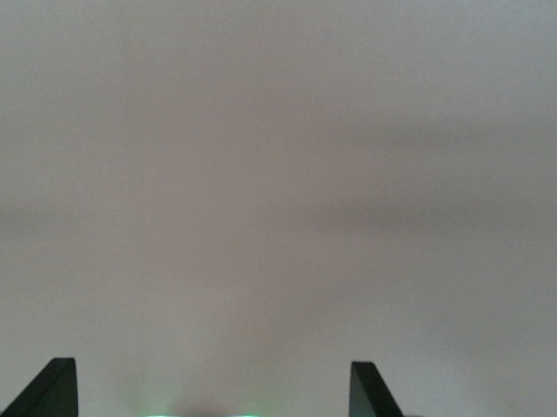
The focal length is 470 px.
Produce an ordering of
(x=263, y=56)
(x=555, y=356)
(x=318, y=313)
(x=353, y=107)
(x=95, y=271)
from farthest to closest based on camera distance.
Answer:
(x=555, y=356) → (x=318, y=313) → (x=95, y=271) → (x=353, y=107) → (x=263, y=56)

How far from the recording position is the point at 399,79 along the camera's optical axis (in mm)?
534

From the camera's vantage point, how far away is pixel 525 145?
58.5 cm

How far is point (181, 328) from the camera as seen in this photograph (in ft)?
2.065

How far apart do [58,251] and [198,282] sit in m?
0.181

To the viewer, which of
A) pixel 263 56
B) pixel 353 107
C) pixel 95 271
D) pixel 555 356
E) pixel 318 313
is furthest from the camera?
pixel 555 356

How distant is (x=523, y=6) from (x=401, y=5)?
0.138 m

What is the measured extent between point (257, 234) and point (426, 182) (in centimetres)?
22.0

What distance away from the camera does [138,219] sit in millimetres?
561

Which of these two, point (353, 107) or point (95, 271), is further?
point (95, 271)

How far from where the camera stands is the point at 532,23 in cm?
52.8

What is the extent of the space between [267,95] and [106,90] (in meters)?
0.178

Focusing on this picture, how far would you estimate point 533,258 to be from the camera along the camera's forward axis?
65.0cm

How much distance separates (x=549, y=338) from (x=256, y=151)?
20.62 inches

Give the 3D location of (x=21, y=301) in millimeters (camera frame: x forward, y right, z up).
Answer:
(585, -336, -122)

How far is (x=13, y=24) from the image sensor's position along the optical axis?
0.461 meters

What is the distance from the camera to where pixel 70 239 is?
0.560 m

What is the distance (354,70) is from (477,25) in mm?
142

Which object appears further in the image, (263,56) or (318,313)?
(318,313)

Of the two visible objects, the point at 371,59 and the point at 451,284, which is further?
the point at 451,284

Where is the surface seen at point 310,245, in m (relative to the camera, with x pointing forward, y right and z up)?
(0.602, 0.040, -0.047)

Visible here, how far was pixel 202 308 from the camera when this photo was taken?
62.0 cm

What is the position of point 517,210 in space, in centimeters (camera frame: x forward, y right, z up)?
(61.9, 30.9, -0.2)
